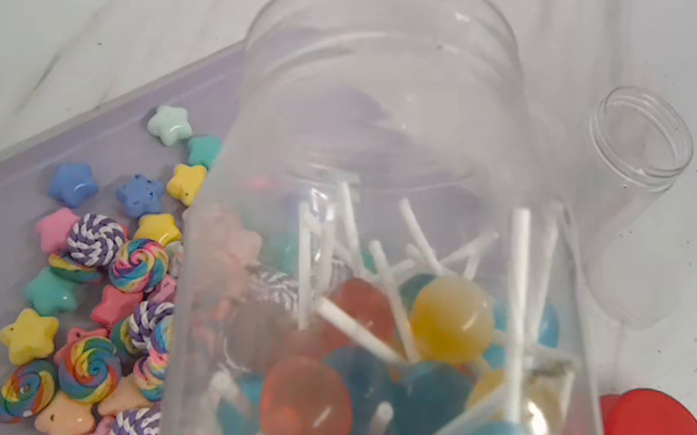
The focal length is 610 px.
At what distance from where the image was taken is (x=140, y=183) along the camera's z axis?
12.82 inches

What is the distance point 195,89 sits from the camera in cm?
37.9

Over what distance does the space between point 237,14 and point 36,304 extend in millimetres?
226

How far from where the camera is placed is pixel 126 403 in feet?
0.885

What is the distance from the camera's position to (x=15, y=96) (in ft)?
1.137

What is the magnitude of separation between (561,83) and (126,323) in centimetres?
36.2

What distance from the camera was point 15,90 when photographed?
348 mm

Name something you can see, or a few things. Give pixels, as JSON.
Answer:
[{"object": "clear plastic jar", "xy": [377, 121]}]

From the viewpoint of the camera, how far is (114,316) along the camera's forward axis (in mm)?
286

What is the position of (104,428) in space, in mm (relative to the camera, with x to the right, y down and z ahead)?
(-101, 83, 264)

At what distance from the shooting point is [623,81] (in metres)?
0.495

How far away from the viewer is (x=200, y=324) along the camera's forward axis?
0.081 metres

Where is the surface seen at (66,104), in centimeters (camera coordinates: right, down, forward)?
(-15.9, -6.1, 35.2)
